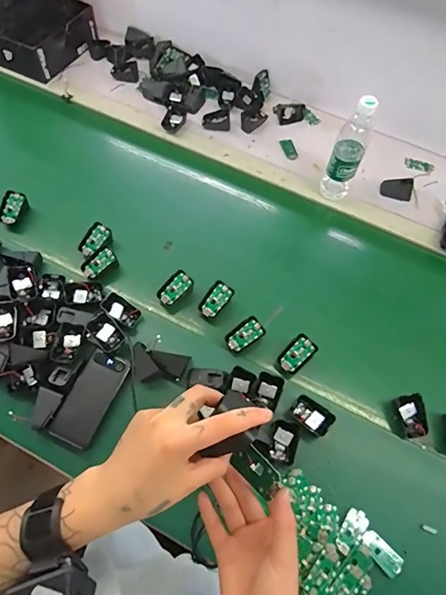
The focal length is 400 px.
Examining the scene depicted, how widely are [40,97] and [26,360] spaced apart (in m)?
0.739

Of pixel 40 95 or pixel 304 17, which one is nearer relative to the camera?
pixel 304 17

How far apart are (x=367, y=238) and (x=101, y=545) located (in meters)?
0.792

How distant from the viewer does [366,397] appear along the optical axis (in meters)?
0.963

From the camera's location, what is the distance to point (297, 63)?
1.002m

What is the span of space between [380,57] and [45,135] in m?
0.845

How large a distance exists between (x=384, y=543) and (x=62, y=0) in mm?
1373

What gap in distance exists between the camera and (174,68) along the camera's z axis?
1.047 m

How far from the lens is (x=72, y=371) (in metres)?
0.670

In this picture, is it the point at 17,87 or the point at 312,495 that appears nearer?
the point at 312,495

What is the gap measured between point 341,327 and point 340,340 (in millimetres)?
33

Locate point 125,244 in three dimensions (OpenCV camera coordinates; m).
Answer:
(-0.238, -0.128, 0.972)

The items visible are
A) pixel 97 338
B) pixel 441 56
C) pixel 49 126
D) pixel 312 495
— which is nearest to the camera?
pixel 312 495

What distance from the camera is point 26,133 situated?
103.0cm

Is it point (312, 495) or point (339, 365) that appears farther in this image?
point (339, 365)

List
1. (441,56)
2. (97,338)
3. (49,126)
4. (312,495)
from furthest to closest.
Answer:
(49,126)
(441,56)
(97,338)
(312,495)

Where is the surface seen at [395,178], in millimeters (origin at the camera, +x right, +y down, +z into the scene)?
(409, -283, 950)

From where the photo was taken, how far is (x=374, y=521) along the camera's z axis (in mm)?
614

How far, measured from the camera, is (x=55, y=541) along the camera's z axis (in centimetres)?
32.2

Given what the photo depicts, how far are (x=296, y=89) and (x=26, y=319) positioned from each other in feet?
2.813

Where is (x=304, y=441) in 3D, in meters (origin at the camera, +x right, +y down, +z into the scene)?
(0.134, 0.237, 0.660)

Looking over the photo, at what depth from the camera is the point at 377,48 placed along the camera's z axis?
3.095 feet

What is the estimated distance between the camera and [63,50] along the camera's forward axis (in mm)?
1046
